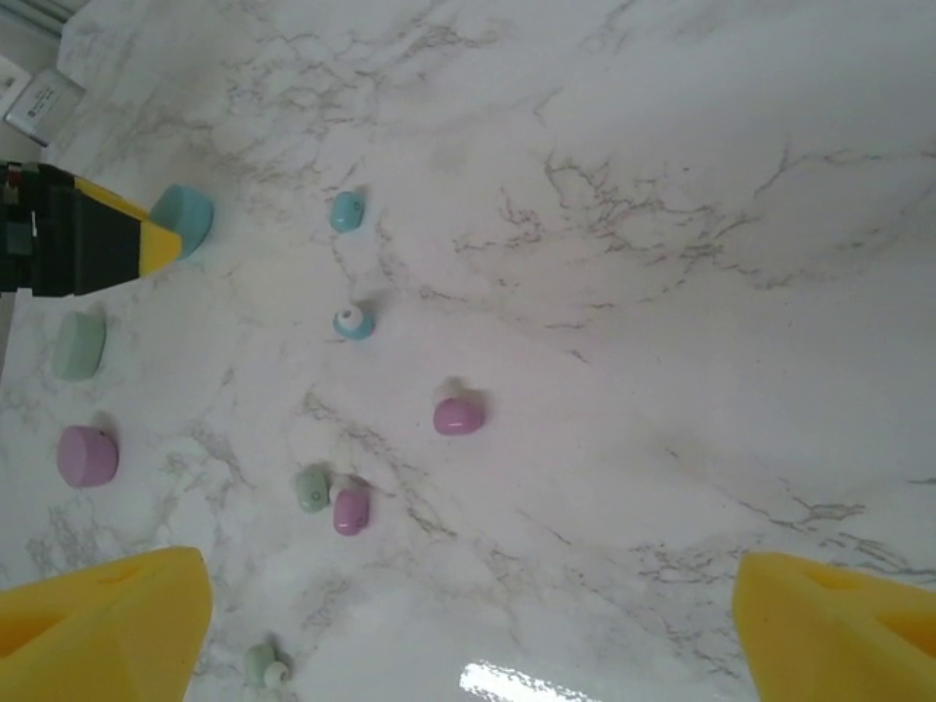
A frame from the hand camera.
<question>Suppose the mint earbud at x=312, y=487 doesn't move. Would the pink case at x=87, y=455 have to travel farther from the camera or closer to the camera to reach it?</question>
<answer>closer</answer>
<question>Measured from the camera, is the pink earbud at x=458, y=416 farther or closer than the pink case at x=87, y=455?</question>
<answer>closer</answer>
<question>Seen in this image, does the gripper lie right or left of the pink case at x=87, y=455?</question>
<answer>right</answer>
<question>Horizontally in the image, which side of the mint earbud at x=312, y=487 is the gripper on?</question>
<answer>right</answer>
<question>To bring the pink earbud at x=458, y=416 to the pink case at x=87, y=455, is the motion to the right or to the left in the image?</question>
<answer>left</answer>
